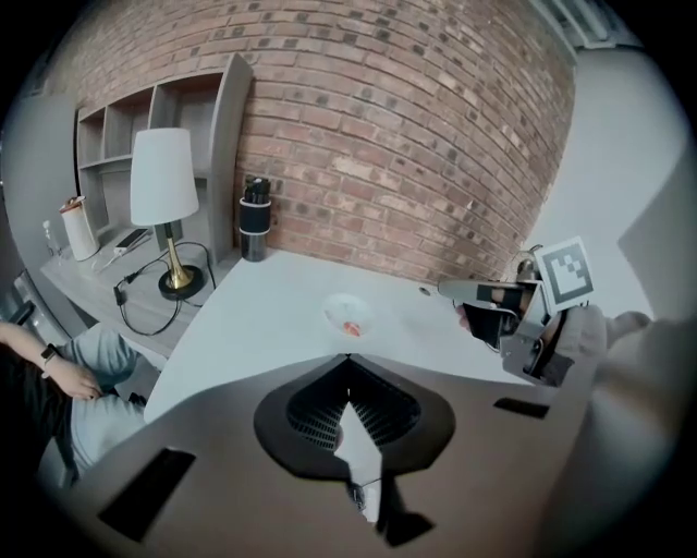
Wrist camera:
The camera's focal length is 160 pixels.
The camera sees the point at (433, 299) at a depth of 66 centimeters.
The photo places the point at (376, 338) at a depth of 40 centimeters.
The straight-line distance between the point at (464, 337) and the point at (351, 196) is 63 centimeters.
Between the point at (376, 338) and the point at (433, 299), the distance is 40 centimeters.
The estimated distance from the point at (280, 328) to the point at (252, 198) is 34 centimeters.
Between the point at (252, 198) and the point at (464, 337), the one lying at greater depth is the point at (464, 337).
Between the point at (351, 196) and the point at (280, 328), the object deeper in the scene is the point at (351, 196).
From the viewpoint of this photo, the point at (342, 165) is 45 centimeters away.
